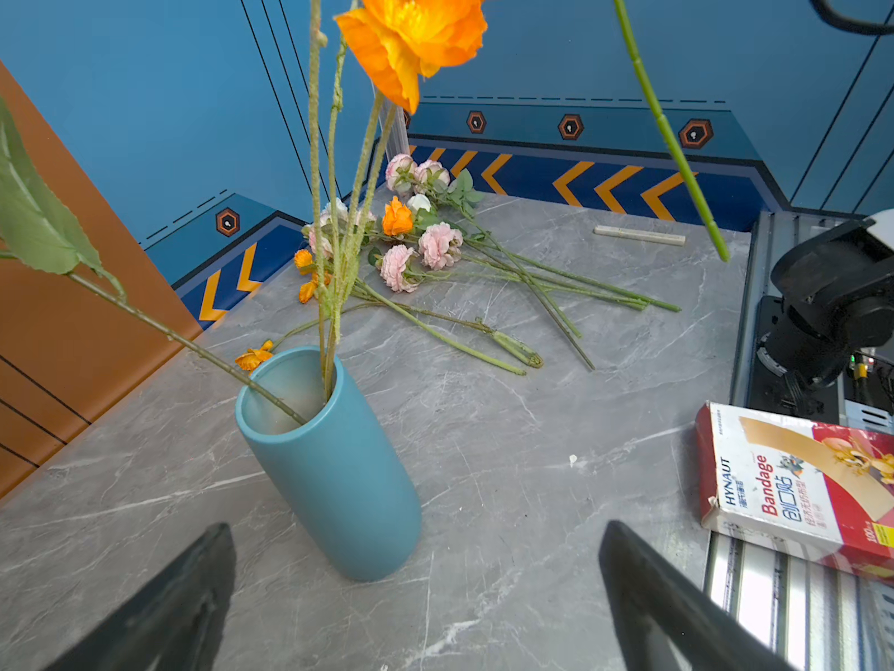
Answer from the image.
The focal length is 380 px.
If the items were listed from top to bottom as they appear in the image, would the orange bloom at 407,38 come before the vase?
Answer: yes
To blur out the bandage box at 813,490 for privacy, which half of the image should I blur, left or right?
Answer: right
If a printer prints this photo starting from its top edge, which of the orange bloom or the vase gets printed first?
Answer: the orange bloom
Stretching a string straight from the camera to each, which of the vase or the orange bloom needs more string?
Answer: the vase
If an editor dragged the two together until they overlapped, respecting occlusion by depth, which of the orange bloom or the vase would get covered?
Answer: the vase
